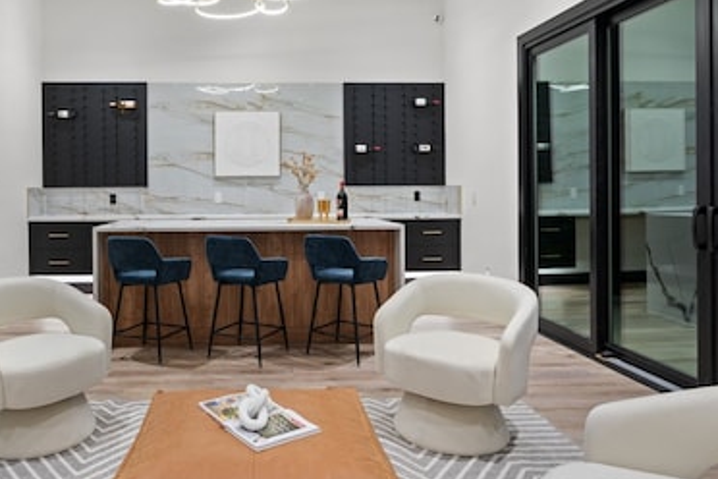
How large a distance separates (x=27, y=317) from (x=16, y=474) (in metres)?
0.85

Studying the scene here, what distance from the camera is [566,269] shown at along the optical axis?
501 cm

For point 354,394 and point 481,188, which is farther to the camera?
point 481,188

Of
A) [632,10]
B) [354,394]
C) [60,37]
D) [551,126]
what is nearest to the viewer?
[354,394]

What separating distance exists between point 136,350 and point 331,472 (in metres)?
3.13

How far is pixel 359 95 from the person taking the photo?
22.8ft

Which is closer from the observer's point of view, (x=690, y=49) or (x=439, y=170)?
(x=690, y=49)

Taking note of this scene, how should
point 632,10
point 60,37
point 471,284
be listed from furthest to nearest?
point 60,37
point 632,10
point 471,284

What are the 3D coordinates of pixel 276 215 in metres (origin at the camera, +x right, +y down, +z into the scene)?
(-1.02, -0.31, 6.89)

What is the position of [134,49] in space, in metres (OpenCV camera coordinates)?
(-2.70, -2.29, 6.37)

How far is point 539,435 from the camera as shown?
10.3ft

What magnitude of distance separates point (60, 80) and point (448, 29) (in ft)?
15.4

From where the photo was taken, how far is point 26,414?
102 inches

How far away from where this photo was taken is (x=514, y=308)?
3.12 meters

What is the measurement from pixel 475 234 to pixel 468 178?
2.11 ft

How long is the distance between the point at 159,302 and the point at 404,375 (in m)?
2.34

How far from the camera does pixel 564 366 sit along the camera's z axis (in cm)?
437

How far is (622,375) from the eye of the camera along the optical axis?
4160 millimetres

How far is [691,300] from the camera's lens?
3786mm

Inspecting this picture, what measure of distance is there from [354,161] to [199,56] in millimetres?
2275

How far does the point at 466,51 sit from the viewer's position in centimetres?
643

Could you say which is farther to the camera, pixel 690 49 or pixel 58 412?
pixel 690 49

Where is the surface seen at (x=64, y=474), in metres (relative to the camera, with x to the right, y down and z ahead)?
(-1.30, 1.03, 2.40)
